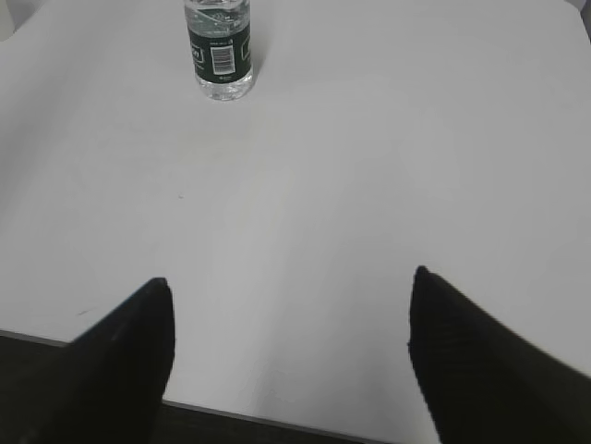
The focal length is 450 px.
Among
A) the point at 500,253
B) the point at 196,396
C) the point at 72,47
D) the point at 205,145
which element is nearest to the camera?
the point at 196,396

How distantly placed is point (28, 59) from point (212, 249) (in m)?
0.33

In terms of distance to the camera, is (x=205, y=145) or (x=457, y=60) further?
(x=457, y=60)

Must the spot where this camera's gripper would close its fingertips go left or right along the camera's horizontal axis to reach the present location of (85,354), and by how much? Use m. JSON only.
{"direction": "left", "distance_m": 0.037}

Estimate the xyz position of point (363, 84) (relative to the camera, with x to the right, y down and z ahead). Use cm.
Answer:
(7.3, -13.4, 50.2)

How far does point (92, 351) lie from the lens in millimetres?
83

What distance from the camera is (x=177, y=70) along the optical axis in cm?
50.3

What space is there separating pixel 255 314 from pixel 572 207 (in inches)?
11.61

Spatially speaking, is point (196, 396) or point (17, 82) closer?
point (196, 396)

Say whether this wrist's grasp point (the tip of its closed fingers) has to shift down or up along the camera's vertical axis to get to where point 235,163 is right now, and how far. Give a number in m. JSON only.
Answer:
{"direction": "up", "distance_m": 0.065}

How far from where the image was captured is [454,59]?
535mm

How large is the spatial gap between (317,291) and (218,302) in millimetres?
75

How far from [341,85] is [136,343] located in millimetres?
445

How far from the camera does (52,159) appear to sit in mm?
416

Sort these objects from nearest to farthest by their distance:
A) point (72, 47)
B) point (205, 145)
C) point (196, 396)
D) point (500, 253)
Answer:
1. point (196, 396)
2. point (500, 253)
3. point (205, 145)
4. point (72, 47)

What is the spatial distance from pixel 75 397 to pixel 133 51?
1.701 feet

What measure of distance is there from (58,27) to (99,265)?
34.5cm

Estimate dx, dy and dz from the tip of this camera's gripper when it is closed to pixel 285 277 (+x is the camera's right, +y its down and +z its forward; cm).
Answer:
(-0.8, 3.0, 23.1)

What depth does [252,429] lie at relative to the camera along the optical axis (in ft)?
0.94

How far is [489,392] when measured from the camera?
79 millimetres

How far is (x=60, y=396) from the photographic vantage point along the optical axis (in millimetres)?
69

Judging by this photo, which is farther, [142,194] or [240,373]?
[142,194]

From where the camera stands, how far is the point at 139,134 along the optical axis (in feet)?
1.45

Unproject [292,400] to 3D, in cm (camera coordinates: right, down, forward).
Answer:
(-0.4, 12.7, 29.8)

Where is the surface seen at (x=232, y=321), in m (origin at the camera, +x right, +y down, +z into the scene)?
(-0.047, 0.083, 0.329)

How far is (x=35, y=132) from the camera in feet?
1.43

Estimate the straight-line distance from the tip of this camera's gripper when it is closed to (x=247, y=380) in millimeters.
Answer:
207
